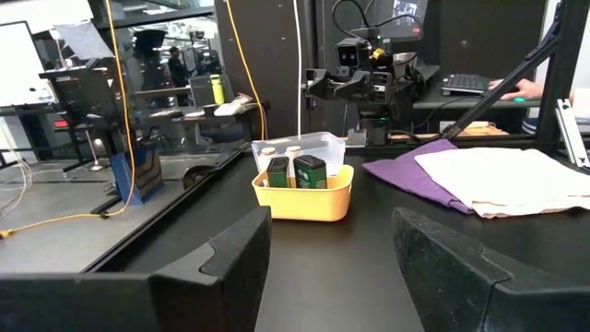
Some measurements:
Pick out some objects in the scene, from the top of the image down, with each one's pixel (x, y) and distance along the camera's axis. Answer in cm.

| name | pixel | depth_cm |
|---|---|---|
| whiteboard | [20, 65] | 341.8 |
| yellow bottle | [216, 83] | 251.2 |
| black keyboard | [476, 84] | 110.9 |
| black monitor | [86, 95] | 221.9 |
| black keyboard | [171, 113] | 234.5 |
| clear plastic container | [324, 146] | 67.7 |
| white bottle | [291, 152] | 61.6 |
| white bottle | [267, 154] | 60.6 |
| dark green box | [277, 170] | 46.6 |
| dark green box | [310, 171] | 45.4 |
| purple cloth | [404, 172] | 59.3 |
| blue box | [148, 181] | 293.4 |
| white cloth | [491, 182] | 50.4 |
| yellow plastic basket | [331, 204] | 43.9 |

